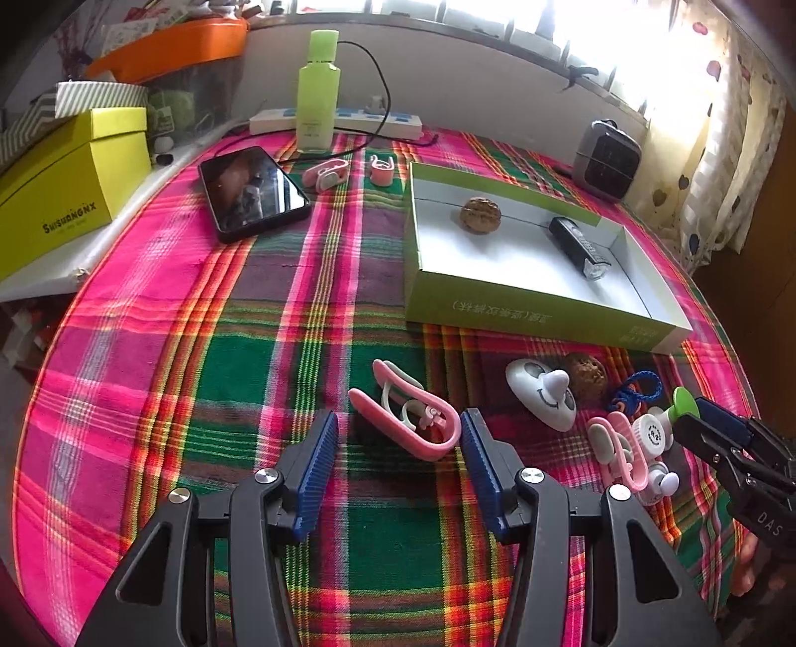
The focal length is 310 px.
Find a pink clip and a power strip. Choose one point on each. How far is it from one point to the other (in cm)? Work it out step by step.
Pink clip: at (438, 416), depth: about 12.2 cm
Power strip: at (402, 127), depth: about 35.6 cm
Offset across the image: about 32.8 cm
Depth offset = 35.6 - 12.2 = 23.4 cm
Total distance = sqrt(offset across the image^2 + depth offset^2) = sqrt(32.8^2 + 23.4^2) = 40.3 cm
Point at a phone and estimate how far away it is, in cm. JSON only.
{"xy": [252, 196], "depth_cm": 20.6}
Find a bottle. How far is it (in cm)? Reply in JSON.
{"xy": [316, 122], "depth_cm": 26.7}
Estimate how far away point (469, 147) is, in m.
0.400
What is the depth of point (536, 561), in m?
0.046
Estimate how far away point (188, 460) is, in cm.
10.2
